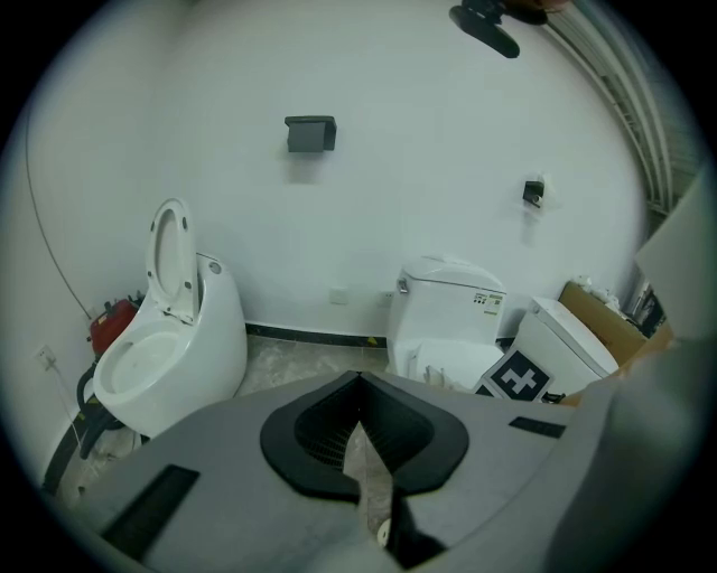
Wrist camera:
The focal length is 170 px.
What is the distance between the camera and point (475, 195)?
66.5 centimeters
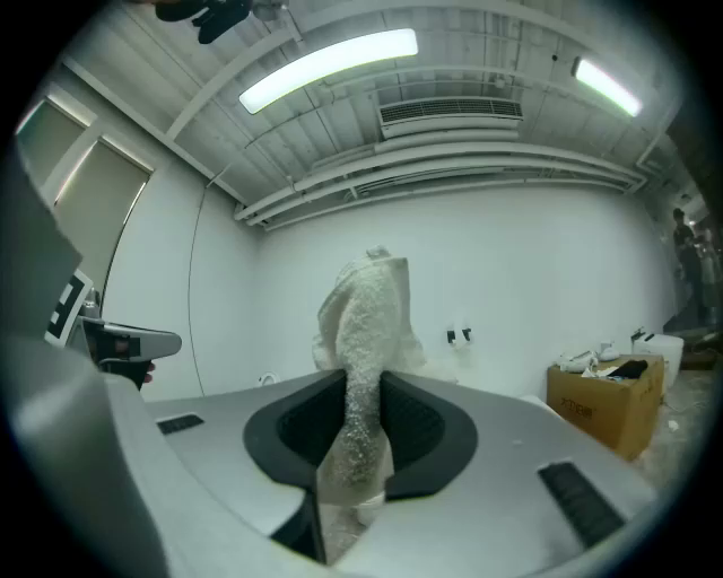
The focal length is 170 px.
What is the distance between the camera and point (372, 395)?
9.5 centimeters
